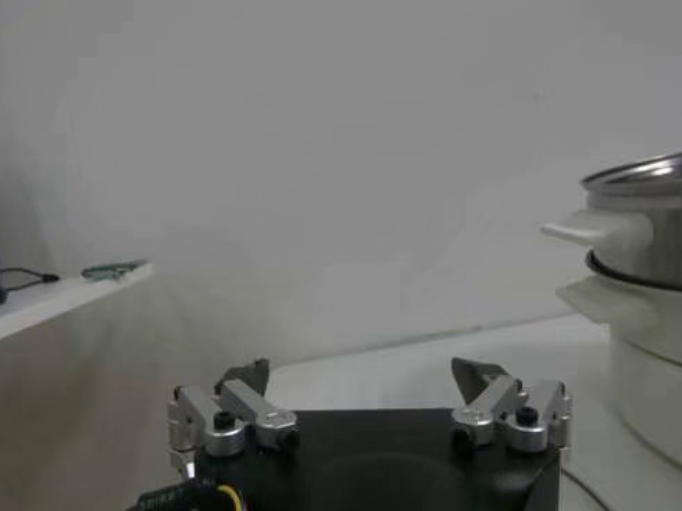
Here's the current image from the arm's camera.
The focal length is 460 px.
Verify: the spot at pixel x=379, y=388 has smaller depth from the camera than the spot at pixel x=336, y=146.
Yes
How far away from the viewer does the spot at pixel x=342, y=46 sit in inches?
25.5
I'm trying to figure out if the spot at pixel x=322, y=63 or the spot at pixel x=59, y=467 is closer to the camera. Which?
spot at pixel x=322, y=63
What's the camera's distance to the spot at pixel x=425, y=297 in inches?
27.4
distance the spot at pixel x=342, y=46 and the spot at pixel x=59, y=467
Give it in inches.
33.0
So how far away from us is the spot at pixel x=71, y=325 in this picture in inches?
29.3
